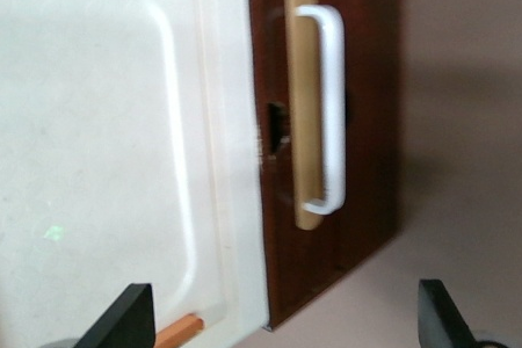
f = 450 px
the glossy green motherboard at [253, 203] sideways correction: no glossy green motherboard in view
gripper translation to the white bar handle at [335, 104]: right: 1.1 inches; up: 1.4 inches; forward: 7.5 inches
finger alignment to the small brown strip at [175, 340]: left: 3.2 inches; down: 4.6 inches
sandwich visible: no
